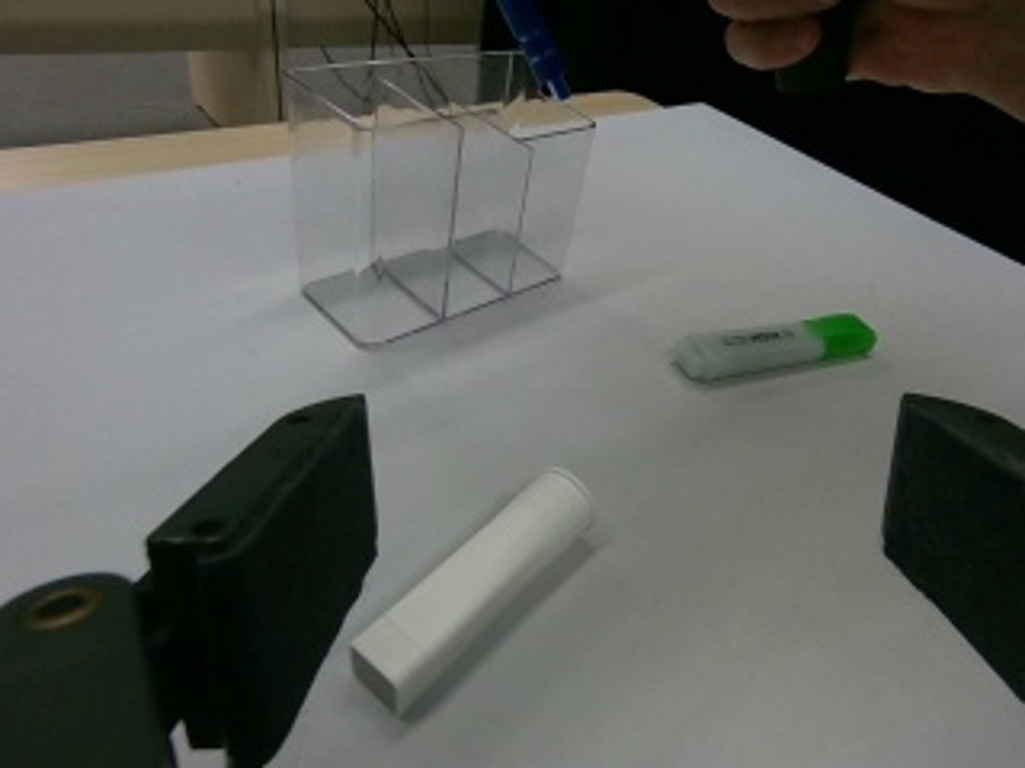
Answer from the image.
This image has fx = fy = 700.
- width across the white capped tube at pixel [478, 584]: 2 centimeters
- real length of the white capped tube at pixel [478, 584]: 9 centimeters
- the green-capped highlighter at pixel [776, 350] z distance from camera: 35 centimeters
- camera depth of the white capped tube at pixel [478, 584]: 21 centimeters
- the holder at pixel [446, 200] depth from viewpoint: 29 centimeters
